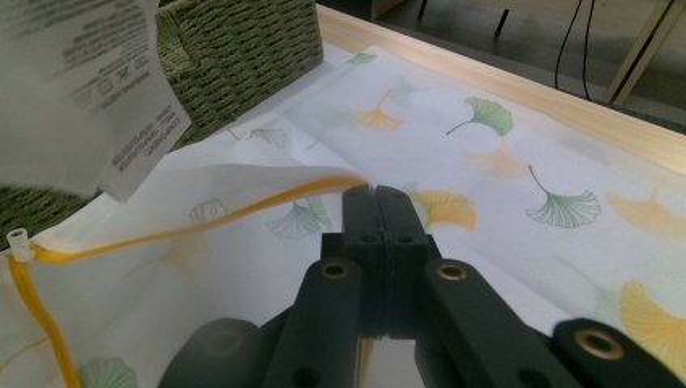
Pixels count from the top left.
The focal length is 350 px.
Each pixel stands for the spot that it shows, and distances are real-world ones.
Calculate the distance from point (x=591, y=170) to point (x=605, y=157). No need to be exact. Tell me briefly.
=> Somewhere around 2 cm.
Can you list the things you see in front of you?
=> I see a woven basket, a white printed tag, leaf-patterned fabric with a yellow zipper, a light wooden table edge, some dark cables and my black gripper.
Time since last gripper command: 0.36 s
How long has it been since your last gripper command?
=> 0.36 seconds
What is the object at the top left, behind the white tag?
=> A green woven basket
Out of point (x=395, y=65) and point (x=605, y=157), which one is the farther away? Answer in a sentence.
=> My answer is point (x=395, y=65).
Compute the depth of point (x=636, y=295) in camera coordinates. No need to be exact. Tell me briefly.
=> Estimated at 21 cm.
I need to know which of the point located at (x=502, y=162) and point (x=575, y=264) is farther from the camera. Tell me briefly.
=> the point located at (x=502, y=162)
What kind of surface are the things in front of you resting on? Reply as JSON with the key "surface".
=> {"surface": "light wooden table"}
